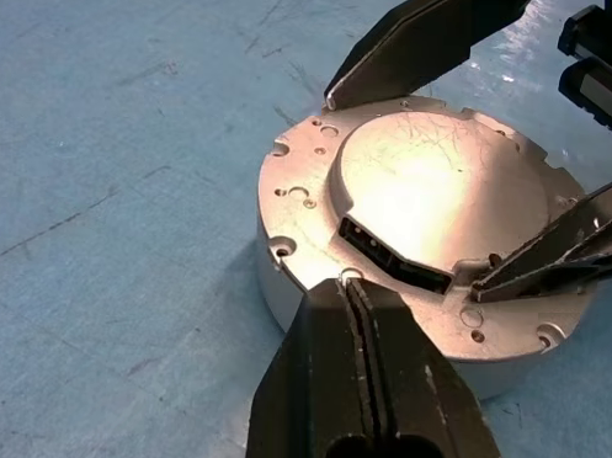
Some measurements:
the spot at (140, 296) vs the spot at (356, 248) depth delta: 0.8 inches
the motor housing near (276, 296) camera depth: 4.8 inches
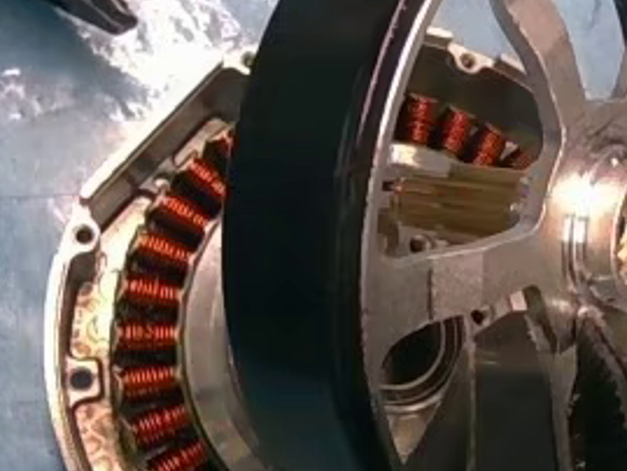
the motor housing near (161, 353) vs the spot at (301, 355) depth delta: 2.2 inches
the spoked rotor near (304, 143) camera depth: 3.3 inches
